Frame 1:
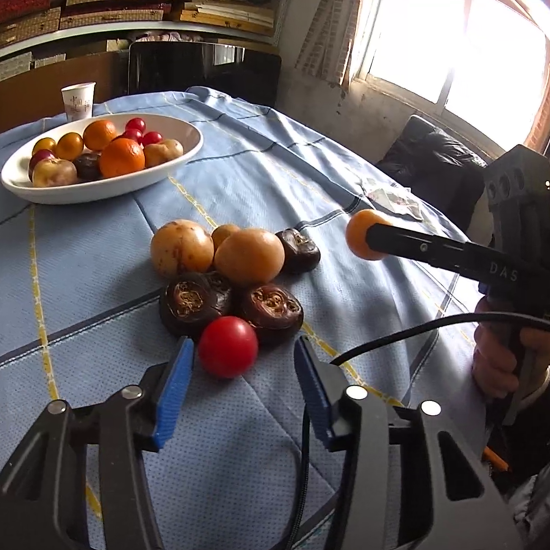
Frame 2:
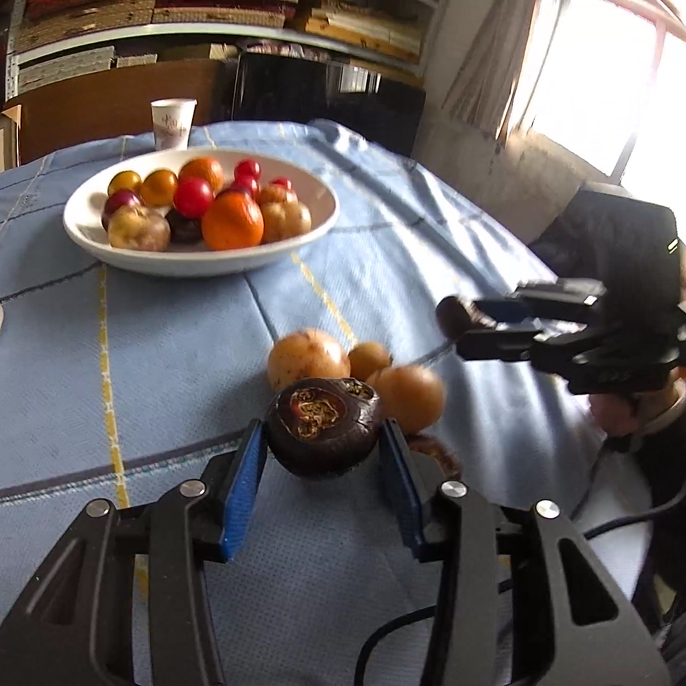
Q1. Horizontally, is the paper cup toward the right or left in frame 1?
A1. left

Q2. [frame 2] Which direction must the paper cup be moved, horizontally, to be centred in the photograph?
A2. right

